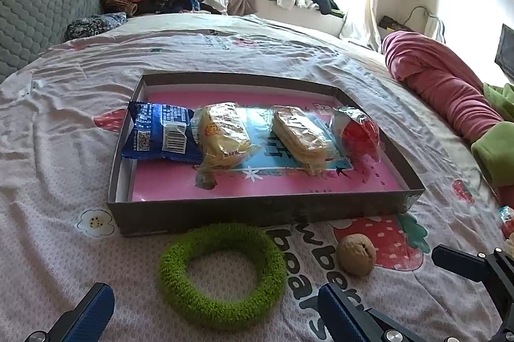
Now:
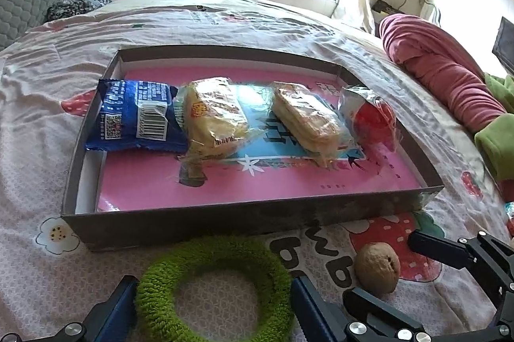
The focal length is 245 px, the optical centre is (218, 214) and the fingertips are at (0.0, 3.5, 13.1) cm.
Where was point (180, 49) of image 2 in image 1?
[196, 75]
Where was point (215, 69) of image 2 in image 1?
[225, 93]
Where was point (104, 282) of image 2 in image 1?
[134, 257]
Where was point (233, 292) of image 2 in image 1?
[235, 267]
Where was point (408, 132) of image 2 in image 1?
[395, 146]
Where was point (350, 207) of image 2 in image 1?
[333, 206]
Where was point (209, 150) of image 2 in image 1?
[219, 161]
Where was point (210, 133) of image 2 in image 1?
[219, 148]
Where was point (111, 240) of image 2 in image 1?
[140, 226]
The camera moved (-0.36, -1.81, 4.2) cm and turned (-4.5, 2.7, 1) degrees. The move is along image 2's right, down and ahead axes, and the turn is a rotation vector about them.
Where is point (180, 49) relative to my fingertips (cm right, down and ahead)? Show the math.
Match in image 1: (196, 75)
Lens distortion: too large to triangulate
Depth ~ 23.4 cm
Right of the camera ~ -4.3 cm
Down from the camera ~ -19.2 cm
From the fingertips = (right, down, depth) - fingertips = (-4.3, -19.2, 23.4) - (0.0, 3.5, 13.1) = (-4.3, -22.7, 10.3) cm
If I closed now, would that point be between the fingertips? no
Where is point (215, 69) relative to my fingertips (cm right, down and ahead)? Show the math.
Match in image 1: (225, 93)
Lens distortion: too large to triangulate
Depth ~ 25.3 cm
Right of the camera ~ -0.3 cm
Down from the camera ~ -17.2 cm
From the fingertips = (right, down, depth) - fingertips = (-0.3, -17.2, 25.3) - (0.0, 3.5, 13.1) = (-0.3, -20.7, 12.2) cm
If I closed now, would that point be between the fingertips? no
